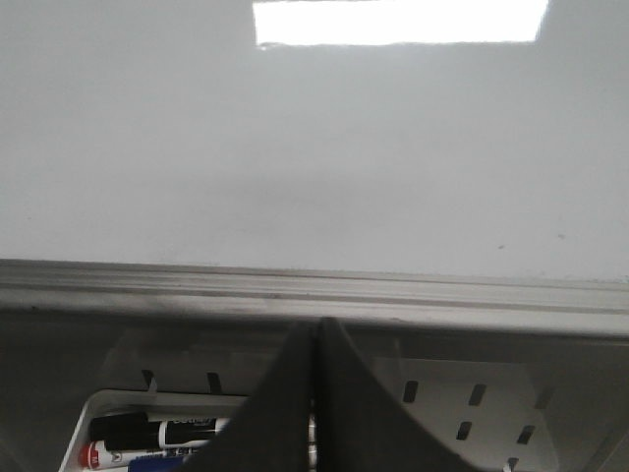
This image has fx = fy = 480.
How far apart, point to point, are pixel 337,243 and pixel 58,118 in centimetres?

around 12.7 centimetres

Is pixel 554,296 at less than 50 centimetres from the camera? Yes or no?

yes

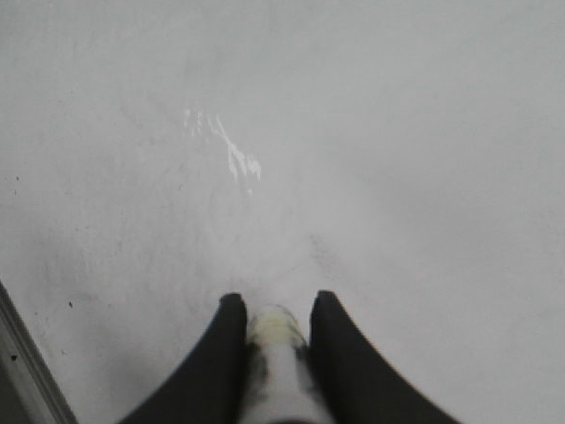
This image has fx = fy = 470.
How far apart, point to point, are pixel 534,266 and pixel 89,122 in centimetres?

around 22.3 centimetres

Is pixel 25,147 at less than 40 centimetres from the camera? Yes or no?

yes

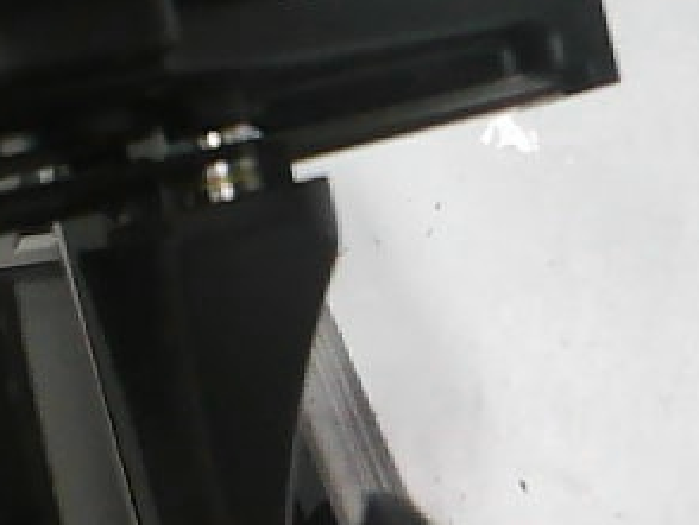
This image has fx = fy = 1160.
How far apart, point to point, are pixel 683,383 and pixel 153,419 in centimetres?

around 18.2 centimetres

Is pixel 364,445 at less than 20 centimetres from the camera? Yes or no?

no

